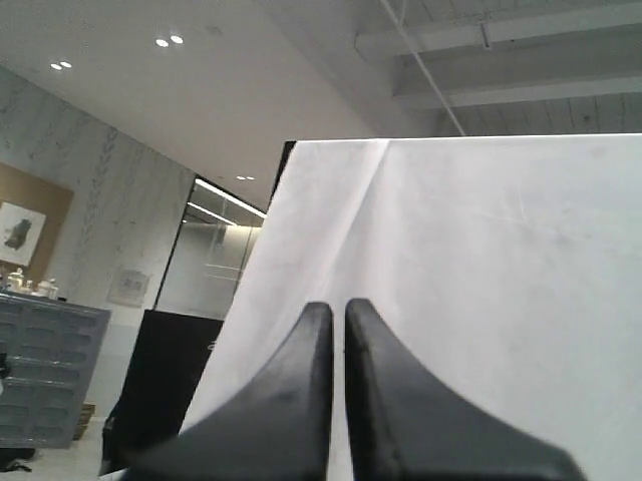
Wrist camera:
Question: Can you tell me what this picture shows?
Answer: It shows a tilted indoor view with a large white sheet-like surface filling much of the frame, two dark gripper fingers at the bottom, a grey cabinet and a framed picture on the left, and a pale ceiling above.

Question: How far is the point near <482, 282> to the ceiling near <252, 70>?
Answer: 3.02 metres

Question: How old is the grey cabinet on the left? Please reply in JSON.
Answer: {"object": "grey cabinet", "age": null, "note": "can't be told from the photo"}

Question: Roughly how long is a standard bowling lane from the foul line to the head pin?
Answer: It is about 60 feet, or roughly 18.3 metres, long.

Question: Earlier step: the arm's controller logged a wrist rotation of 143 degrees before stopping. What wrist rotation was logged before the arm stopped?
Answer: 143 degrees

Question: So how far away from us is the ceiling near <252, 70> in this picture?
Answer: 3.56 metres

